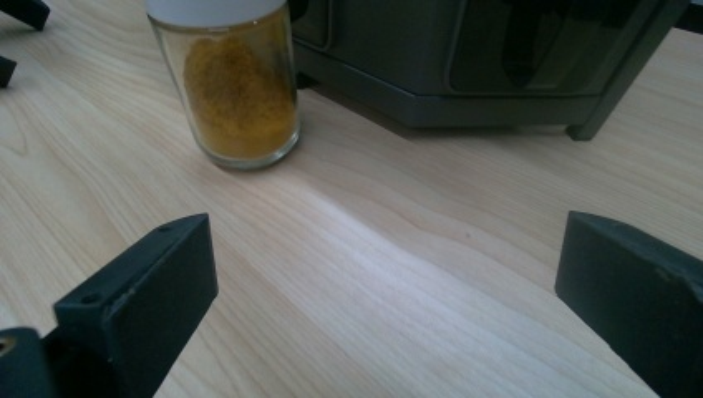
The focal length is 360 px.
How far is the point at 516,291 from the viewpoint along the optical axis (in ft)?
0.469

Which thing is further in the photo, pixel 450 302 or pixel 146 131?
pixel 146 131

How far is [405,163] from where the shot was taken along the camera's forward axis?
187mm

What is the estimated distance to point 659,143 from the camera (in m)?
0.210

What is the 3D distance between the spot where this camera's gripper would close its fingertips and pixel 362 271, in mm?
41

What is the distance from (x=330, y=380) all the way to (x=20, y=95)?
24.6cm

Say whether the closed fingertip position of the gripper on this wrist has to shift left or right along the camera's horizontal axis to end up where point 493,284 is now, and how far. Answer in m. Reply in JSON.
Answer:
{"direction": "right", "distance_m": 0.048}

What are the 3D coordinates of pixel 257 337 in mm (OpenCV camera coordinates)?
(-33, 49, 126)

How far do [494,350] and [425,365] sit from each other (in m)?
0.026

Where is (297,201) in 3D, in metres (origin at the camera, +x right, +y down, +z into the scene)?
(-0.025, 0.001, 0.167)

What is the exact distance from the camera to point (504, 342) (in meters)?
0.129

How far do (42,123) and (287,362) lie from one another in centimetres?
19.4

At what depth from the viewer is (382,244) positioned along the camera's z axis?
0.154 m

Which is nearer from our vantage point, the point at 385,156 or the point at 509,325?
the point at 509,325

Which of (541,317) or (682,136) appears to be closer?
(541,317)

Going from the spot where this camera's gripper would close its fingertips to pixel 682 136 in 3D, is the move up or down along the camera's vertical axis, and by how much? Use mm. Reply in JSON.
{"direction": "up", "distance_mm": 44}

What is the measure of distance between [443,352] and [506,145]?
12.6 centimetres

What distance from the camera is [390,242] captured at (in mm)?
155

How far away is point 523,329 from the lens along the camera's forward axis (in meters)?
0.133

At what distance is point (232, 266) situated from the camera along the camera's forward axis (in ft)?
0.471

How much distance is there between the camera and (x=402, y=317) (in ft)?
0.440

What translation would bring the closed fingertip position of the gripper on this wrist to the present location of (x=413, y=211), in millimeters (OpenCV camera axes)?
(20, -1, 54)

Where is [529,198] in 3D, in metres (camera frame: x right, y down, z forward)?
(0.087, 0.000, 0.176)

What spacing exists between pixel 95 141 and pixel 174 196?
0.215 ft
